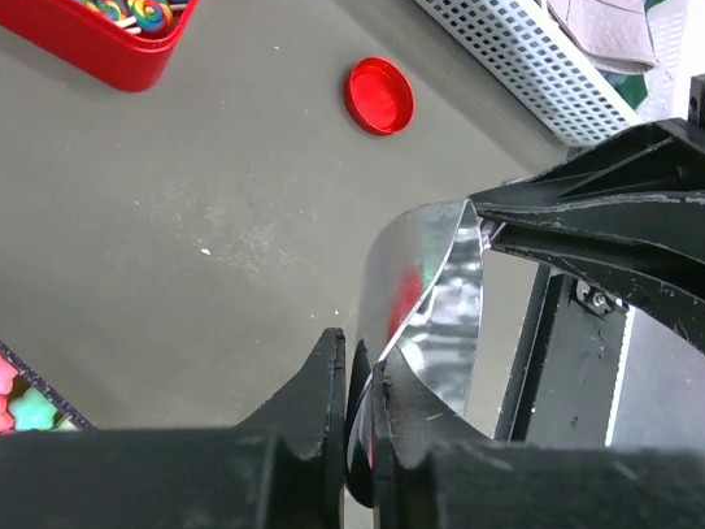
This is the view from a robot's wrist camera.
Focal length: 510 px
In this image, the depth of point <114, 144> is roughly 316 millimeters.
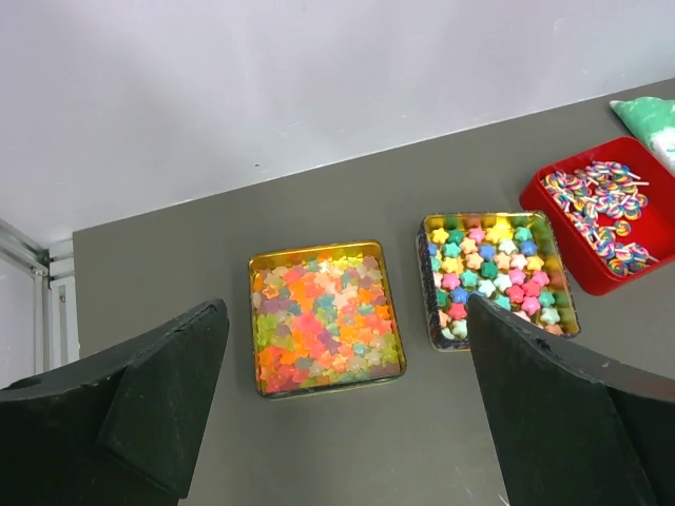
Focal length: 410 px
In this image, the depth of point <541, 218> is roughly 550 millimeters.
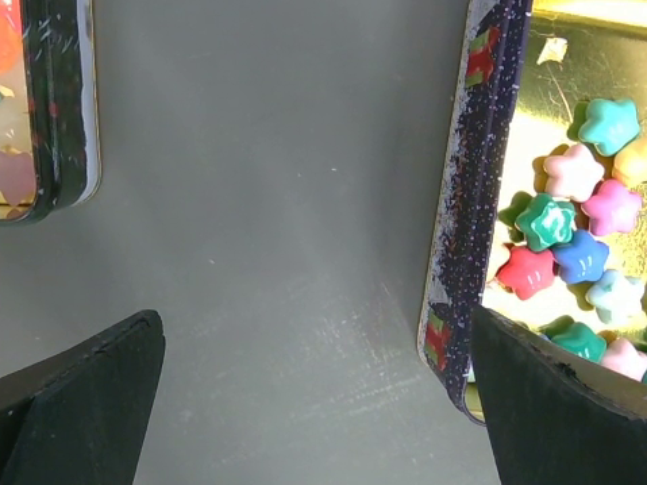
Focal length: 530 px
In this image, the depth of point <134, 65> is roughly 212 millimeters.
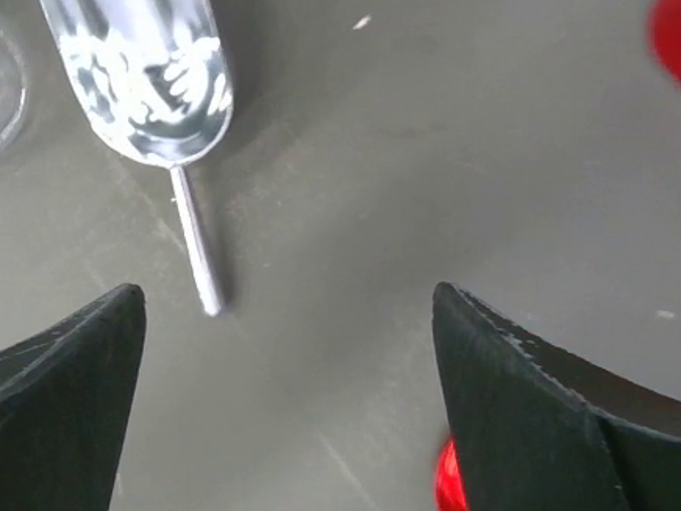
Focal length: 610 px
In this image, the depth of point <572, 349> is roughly 256 millimeters.
